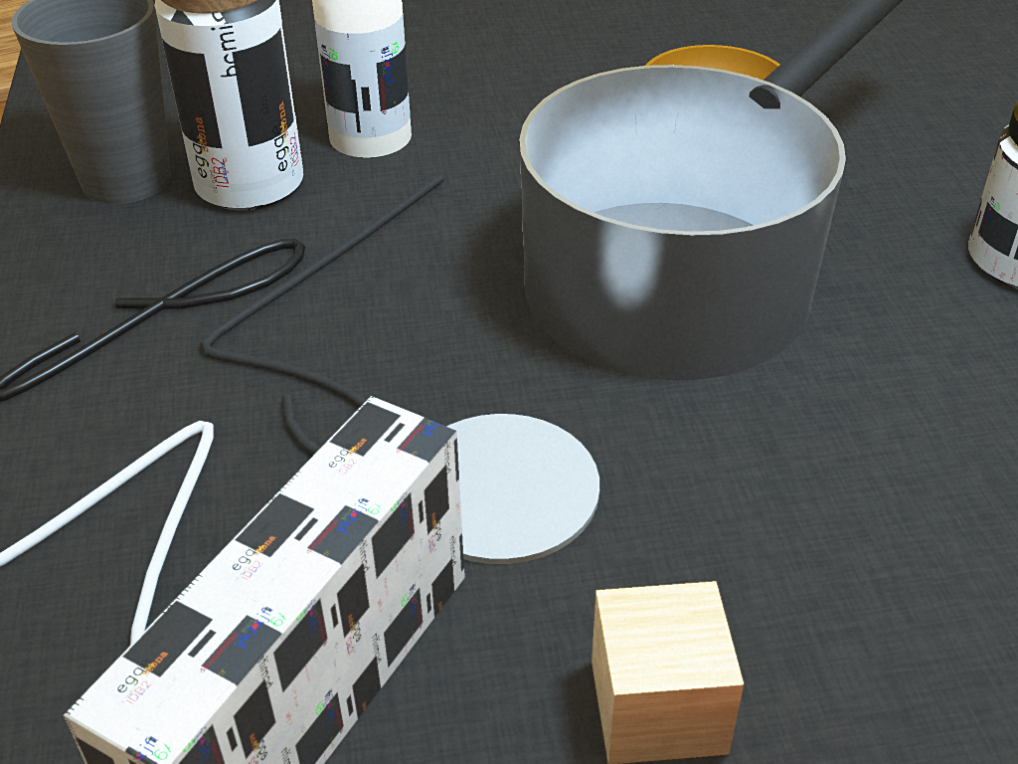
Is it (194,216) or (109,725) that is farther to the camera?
(194,216)

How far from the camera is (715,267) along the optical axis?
0.587 metres

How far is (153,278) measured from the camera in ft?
2.329

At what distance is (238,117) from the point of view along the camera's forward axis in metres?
0.712

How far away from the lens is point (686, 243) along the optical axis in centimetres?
57.7

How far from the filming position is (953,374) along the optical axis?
64.0 cm

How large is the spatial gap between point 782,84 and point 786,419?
0.653 ft

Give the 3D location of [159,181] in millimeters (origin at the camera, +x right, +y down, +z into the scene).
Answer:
(-224, -128, 775)

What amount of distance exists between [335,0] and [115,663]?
1.543 ft

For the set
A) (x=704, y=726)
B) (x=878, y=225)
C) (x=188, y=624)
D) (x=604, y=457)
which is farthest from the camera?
(x=878, y=225)

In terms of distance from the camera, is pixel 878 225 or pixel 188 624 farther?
pixel 878 225

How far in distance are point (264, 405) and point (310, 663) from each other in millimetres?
220

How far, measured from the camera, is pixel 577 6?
38.34 inches

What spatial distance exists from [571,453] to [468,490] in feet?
0.182

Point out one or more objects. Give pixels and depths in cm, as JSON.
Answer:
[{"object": "cube", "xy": [664, 672], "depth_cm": 44.8}]

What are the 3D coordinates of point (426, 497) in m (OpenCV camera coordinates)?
(-0.032, 0.046, 0.476)

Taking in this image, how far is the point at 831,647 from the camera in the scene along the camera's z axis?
20.19 inches

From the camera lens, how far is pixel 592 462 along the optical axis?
590mm
